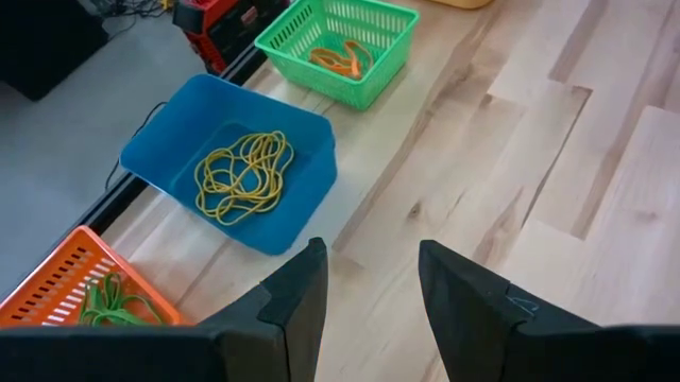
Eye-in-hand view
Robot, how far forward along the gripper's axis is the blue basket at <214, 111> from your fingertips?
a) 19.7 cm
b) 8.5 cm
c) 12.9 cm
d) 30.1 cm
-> d
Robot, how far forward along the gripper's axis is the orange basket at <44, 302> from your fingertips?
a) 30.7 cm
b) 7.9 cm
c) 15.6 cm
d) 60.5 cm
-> c
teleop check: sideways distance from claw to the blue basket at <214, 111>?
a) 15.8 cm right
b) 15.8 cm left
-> b
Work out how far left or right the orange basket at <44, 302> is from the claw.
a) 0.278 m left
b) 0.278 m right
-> a
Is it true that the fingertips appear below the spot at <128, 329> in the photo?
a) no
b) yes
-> a
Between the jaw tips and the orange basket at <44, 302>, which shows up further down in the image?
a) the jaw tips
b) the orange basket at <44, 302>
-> b
